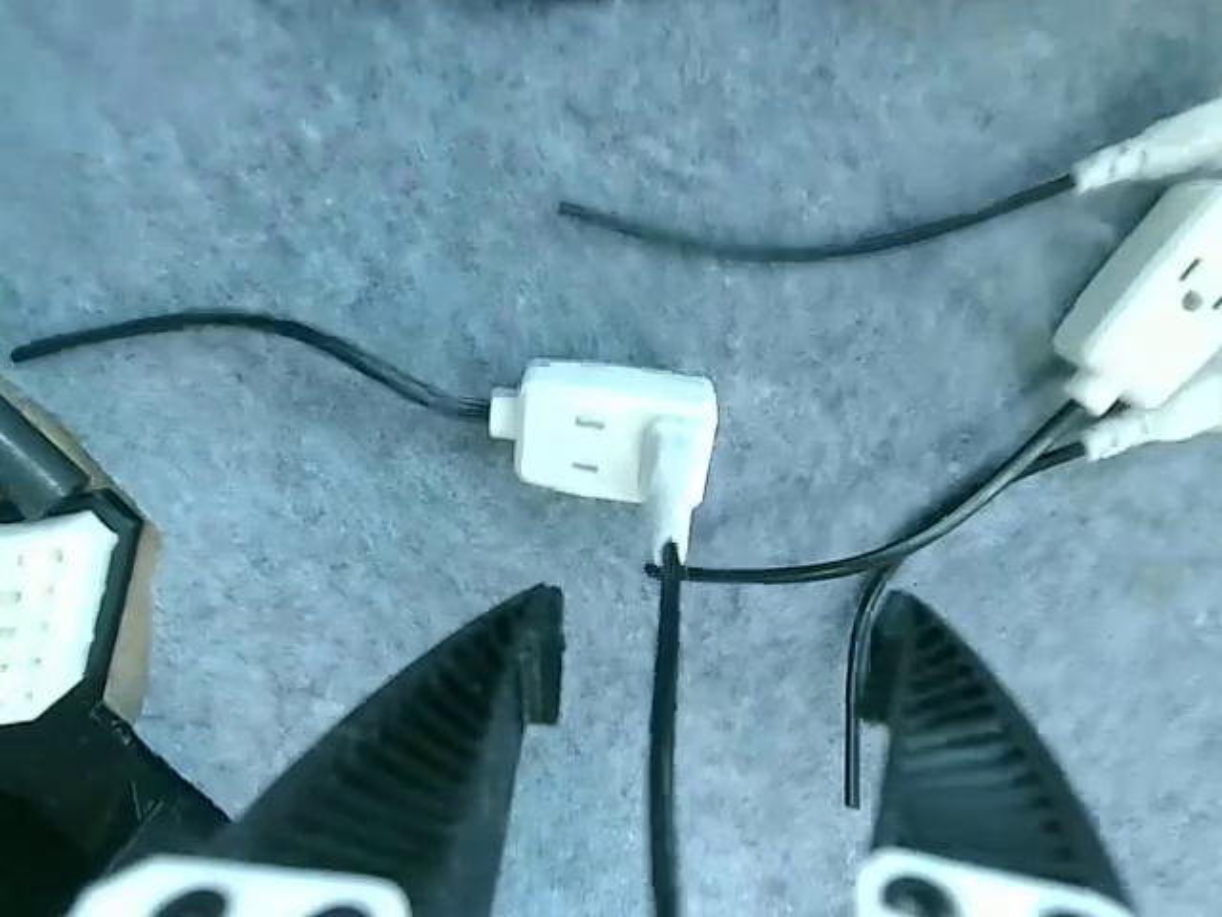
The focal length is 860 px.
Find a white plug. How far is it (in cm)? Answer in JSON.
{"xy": [600, 430], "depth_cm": 20.7}
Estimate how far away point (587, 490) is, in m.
0.213
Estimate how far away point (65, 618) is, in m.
0.228
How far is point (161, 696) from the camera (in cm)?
24.4
